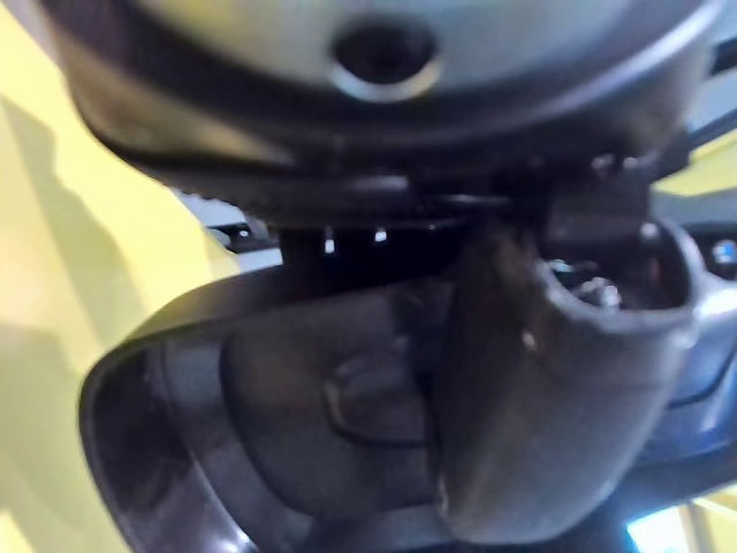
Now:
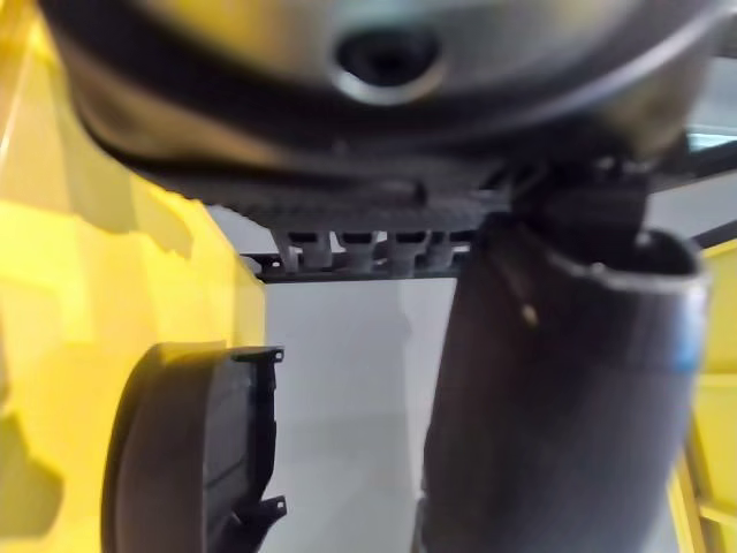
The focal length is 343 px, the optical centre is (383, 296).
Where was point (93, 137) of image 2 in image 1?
on the gripper
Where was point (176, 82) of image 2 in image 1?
on the gripper
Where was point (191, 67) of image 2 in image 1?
on the gripper
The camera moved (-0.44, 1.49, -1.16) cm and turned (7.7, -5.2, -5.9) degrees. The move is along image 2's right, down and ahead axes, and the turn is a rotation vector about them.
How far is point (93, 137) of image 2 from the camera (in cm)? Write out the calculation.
In image 1: it moves with the camera, so can't triangulate
Depth ≈ 5.6 cm
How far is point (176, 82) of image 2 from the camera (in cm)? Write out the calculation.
In image 1: it moves with the camera, so can't triangulate
Depth ≈ 4.5 cm
